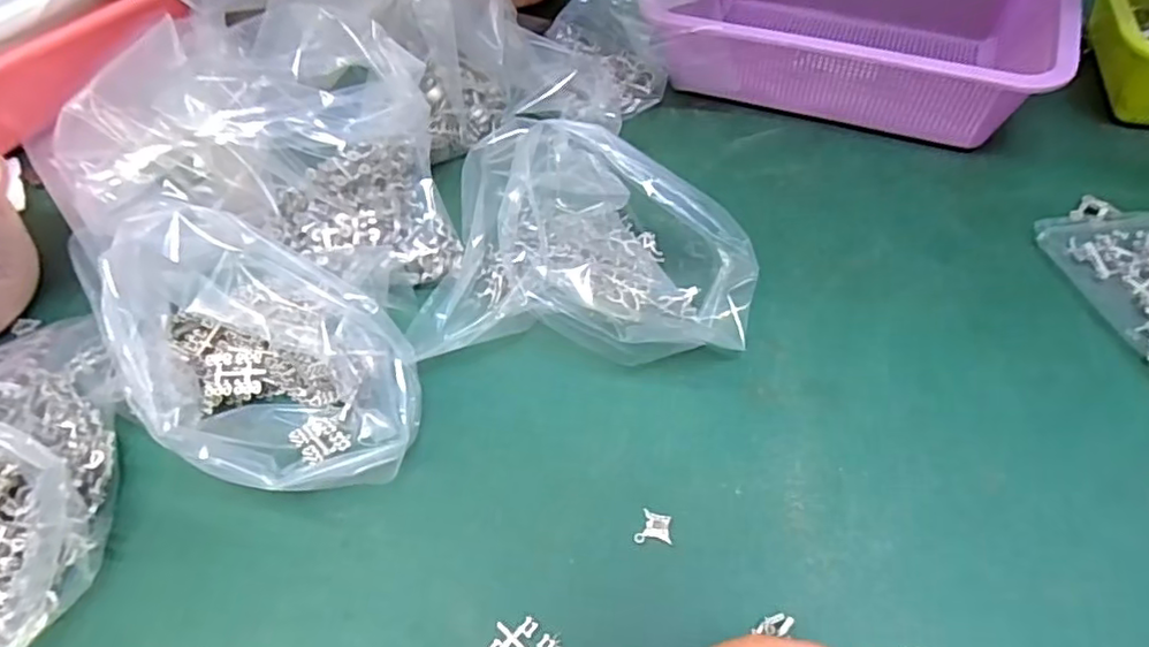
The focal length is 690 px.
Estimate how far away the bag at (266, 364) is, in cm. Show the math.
Endpoints: (71, 253), (408, 449)
Physical span ~ 20.5 cm
Span in pixels = sqrt((408 - 71)**2 + (449 - 253)**2) = 390 px
Depth = focal length * physical span / span in pixels = 690 * 20.5 / 390 = 36.3 cm
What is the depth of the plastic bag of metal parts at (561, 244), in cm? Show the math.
Endpoints: (406, 332), (745, 329)
Physical span ~ 20.2 cm
Span in pixels = sqrt((745 - 406)**2 + (332 - 329)**2) = 339 px
Depth = focal length * physical span / span in pixels = 690 * 20.2 / 339 = 41.1 cm
